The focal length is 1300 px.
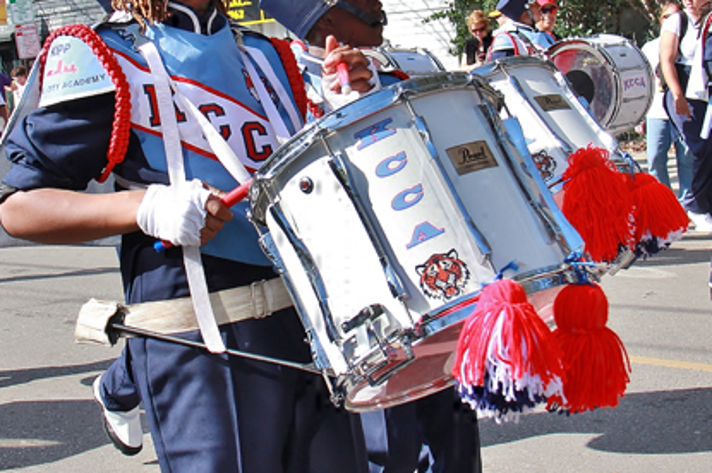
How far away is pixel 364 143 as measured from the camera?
2.65 m

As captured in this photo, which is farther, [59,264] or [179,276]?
[59,264]

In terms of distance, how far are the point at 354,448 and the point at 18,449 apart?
3.88m

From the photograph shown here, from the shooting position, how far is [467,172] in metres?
2.71

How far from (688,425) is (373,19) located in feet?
8.00

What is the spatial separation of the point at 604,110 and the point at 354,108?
293 inches

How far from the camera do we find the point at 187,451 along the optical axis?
275 centimetres

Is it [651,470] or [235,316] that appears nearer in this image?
[235,316]

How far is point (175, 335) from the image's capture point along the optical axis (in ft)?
9.05

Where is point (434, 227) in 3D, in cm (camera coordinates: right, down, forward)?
(16, -2, 263)

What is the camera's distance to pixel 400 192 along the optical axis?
2641mm

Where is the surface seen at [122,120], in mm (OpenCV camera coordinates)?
(-499, -247, 2748)

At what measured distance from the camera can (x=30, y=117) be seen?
2831 mm

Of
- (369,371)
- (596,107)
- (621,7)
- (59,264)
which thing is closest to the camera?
(369,371)

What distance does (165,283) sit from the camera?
2.80 m

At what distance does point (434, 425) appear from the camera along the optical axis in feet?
12.4

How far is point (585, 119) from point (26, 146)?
2094 mm

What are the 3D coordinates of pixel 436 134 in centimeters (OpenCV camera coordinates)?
(17, -21, 271)

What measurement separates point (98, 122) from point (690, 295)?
21.4 feet

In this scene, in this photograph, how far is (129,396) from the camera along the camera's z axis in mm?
4831

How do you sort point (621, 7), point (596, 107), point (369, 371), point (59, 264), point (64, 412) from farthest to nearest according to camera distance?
1. point (621, 7)
2. point (59, 264)
3. point (596, 107)
4. point (64, 412)
5. point (369, 371)

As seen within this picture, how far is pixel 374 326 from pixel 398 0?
20436 mm

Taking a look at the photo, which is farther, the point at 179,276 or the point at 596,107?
the point at 596,107
